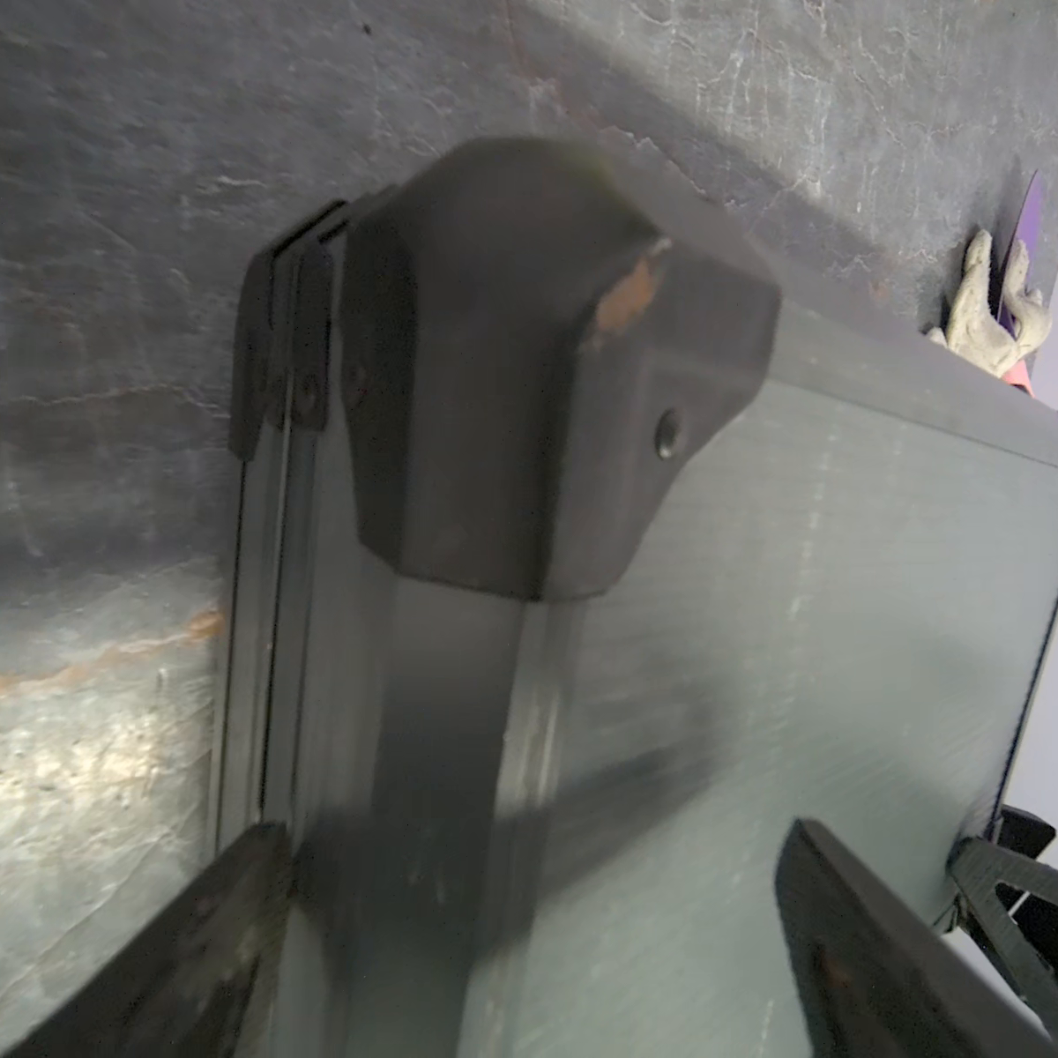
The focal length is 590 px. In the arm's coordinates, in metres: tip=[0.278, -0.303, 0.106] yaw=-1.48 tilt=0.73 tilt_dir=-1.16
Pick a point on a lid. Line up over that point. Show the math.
Lid: at (815, 596)
Spot straight below the gripper: (524, 857)
Error right in the image ~ 0.060 m
Error up in the image ~ 0.031 m
Image right, in the arm's axes = (cos(yaw), sin(yaw)) = (cos(-1.48), sin(-1.48)) = (0.091, -0.996)
Image up, in the arm's axes = (-sin(yaw), cos(yaw)) = (0.996, 0.091)
Move = error right * image right + error up * image up = 0.060 * (0.091, -0.996) + 0.031 * (0.996, 0.091) = (0.036, -0.057) m
Goal = tip + move = (0.278, -0.303) + (0.036, -0.057) = (0.314, -0.360) m
Distance to move = sqrt(0.036**2 + (-0.057)**2) = 0.067 m
Already lined up (within 0.02 m)? 0.067 >= 0.02, so no
